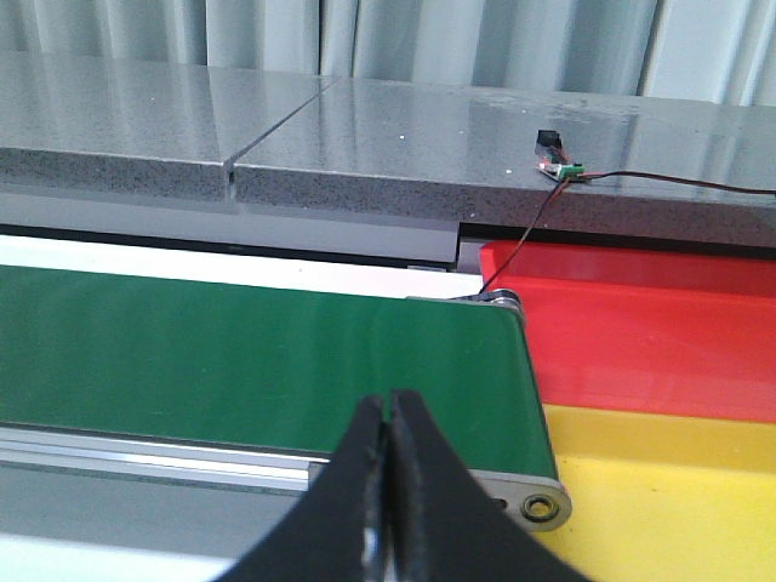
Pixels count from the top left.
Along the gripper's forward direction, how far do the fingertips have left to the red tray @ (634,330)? 14 in
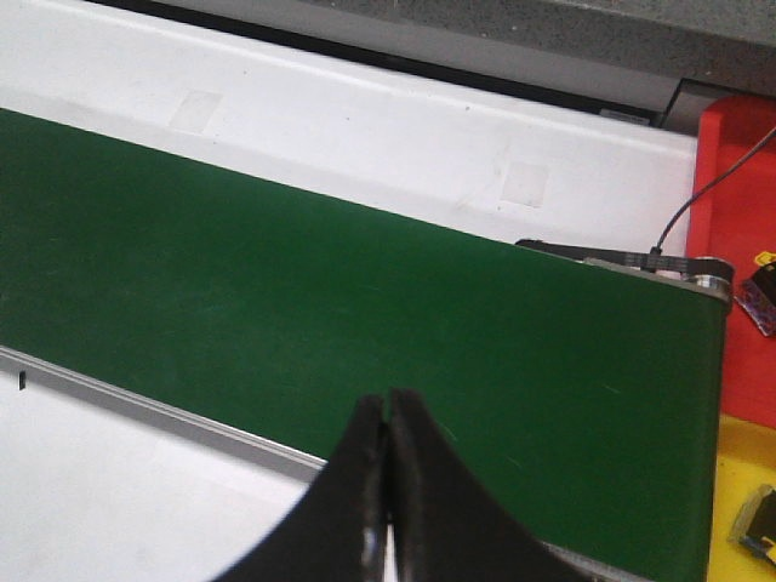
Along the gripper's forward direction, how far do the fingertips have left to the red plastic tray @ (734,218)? 12 in
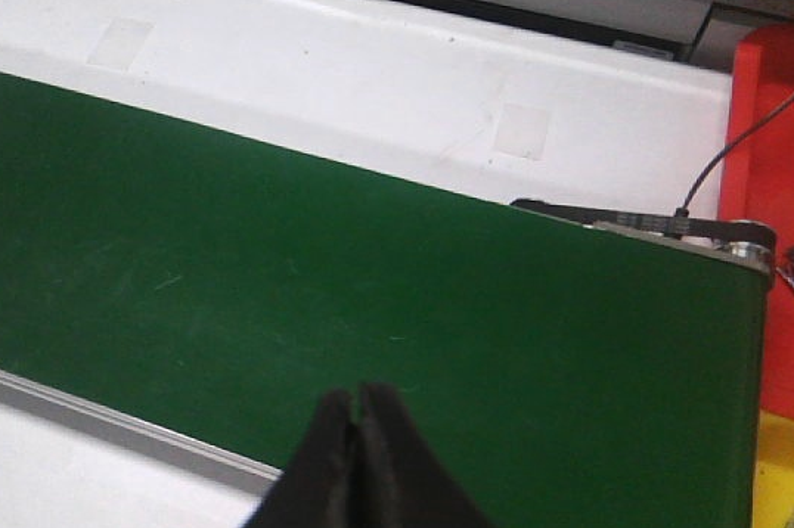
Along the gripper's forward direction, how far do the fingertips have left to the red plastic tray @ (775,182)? 12 in
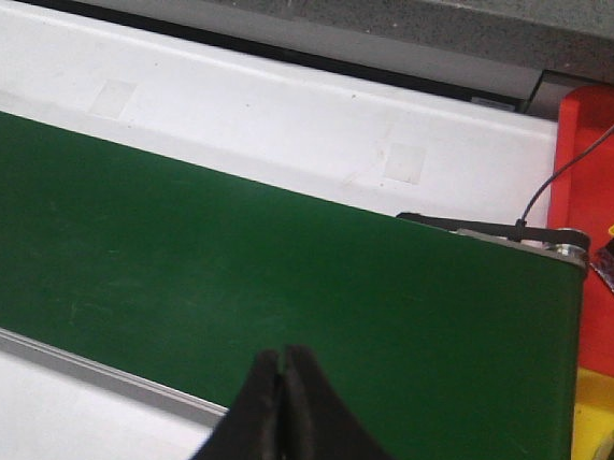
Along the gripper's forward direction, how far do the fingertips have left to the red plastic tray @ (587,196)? 12 in
